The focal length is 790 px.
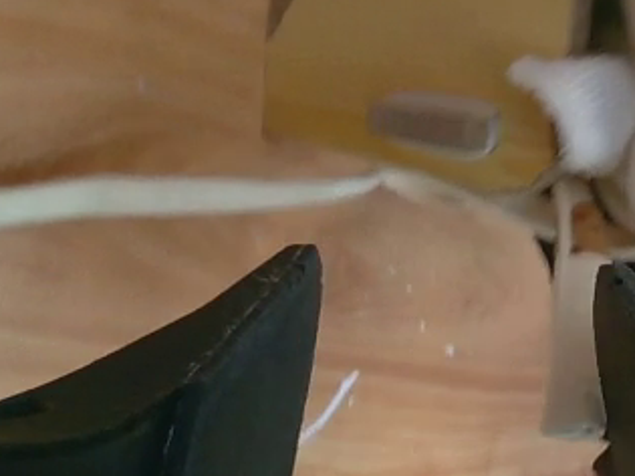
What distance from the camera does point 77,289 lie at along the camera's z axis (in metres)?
0.23

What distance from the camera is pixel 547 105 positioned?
0.17 metres

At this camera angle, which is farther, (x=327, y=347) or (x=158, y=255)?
(x=327, y=347)

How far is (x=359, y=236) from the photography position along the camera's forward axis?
300 millimetres

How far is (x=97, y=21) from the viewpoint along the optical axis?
8.48 inches

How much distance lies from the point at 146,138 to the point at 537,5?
0.12 meters

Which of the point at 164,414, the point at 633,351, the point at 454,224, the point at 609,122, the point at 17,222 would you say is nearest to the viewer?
the point at 164,414

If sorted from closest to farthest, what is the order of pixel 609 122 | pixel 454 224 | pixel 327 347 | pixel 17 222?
pixel 609 122
pixel 17 222
pixel 327 347
pixel 454 224

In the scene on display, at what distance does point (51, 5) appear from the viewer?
0.678 feet

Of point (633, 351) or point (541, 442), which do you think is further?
point (541, 442)

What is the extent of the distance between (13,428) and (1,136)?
0.493 feet

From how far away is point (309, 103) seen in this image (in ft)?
0.79

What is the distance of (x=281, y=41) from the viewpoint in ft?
0.81

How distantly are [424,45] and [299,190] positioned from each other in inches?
3.38

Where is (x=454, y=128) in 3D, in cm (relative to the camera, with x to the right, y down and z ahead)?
(3.4, -2.7, 19.1)

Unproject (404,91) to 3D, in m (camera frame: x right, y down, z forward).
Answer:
(0.023, -0.039, 0.210)

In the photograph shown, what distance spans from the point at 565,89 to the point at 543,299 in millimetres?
253

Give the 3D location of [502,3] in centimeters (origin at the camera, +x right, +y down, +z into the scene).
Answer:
(4.4, -5.6, 18.2)

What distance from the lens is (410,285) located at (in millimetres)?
326

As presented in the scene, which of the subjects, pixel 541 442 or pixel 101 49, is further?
pixel 541 442

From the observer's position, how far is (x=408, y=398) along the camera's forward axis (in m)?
0.34

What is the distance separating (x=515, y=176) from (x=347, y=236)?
0.380 feet

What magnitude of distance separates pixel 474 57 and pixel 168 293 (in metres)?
0.12
